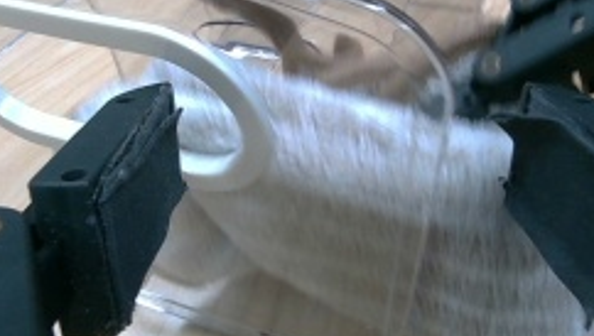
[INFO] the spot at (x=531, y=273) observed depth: 12.4 centimeters
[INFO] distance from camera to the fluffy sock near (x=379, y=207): 12.1 centimeters
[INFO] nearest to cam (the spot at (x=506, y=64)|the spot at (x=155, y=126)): the spot at (x=155, y=126)
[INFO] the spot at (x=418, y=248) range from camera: 13.1 centimeters
